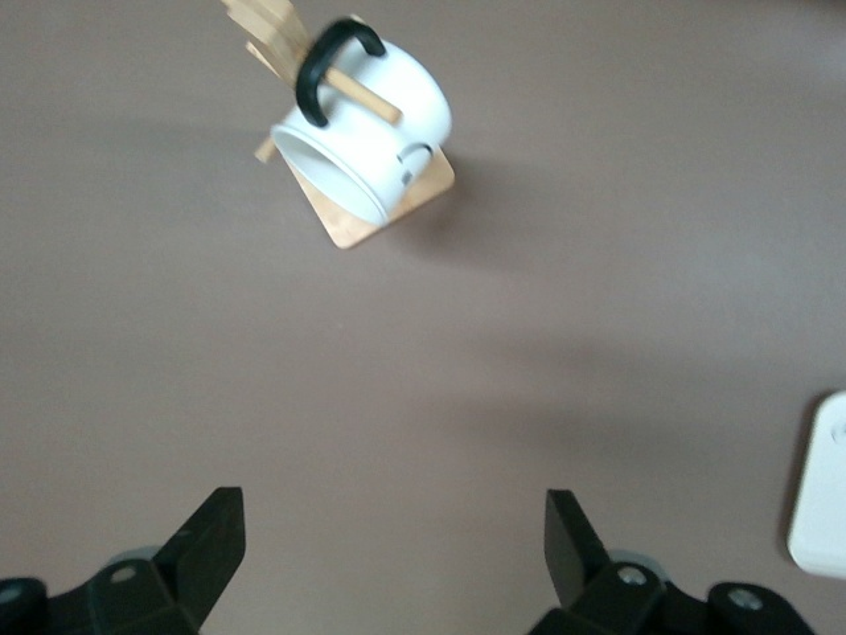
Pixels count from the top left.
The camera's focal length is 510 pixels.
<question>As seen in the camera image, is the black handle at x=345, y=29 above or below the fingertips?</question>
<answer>Above.</answer>
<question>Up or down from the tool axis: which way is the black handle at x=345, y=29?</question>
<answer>Up.</answer>
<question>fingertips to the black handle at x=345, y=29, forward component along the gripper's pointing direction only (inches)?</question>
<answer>Roughly 5 in.</answer>
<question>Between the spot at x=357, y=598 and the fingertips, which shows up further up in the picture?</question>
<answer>The fingertips.</answer>
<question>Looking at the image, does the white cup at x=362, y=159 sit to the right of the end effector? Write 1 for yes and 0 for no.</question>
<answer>0</answer>
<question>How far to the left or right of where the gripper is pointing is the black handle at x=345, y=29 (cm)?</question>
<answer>3 cm to the left.</answer>
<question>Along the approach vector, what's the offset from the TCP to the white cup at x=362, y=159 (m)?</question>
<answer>Roughly 0.16 m.</answer>
